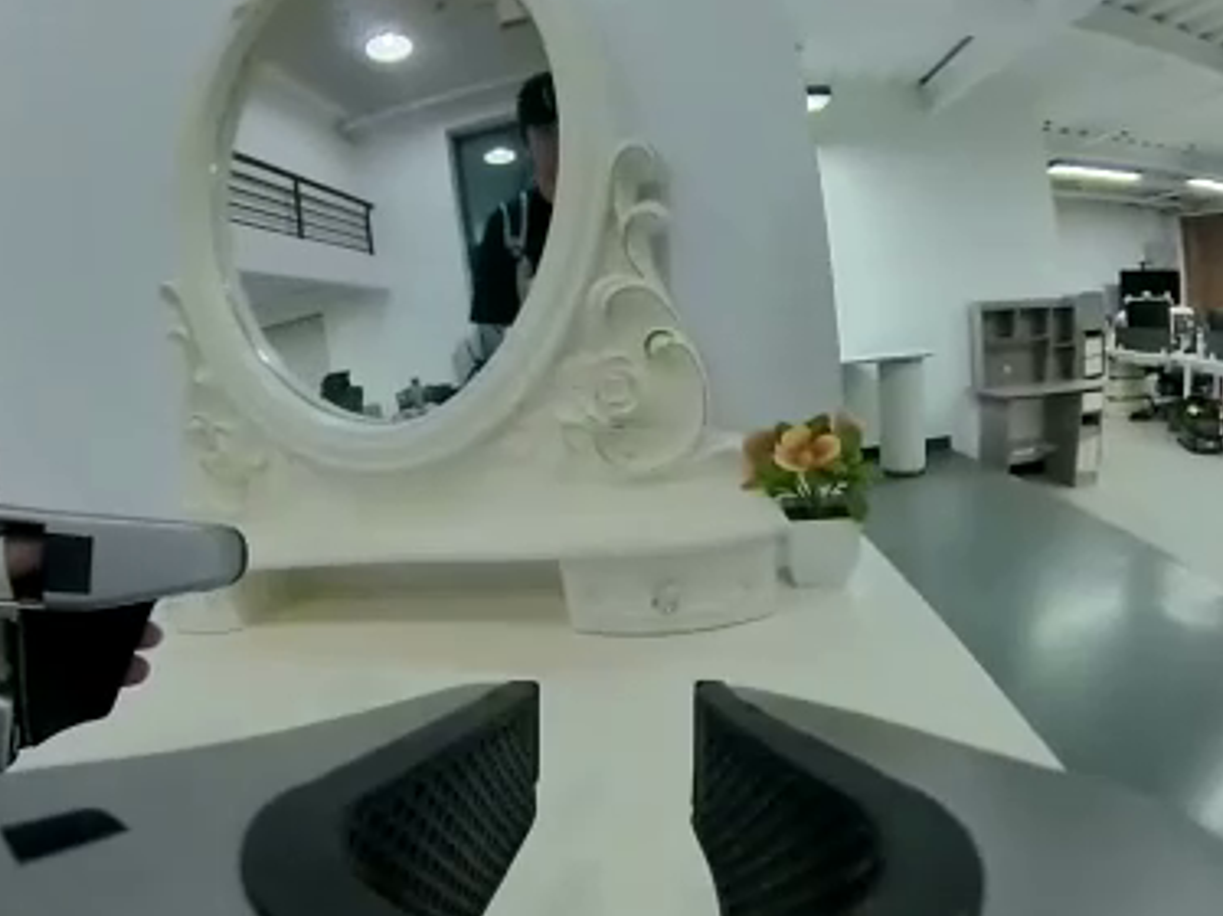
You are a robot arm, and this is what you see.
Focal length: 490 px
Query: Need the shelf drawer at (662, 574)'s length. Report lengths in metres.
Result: 0.172 metres
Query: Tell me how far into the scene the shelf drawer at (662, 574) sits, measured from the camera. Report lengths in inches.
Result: 14.3 inches
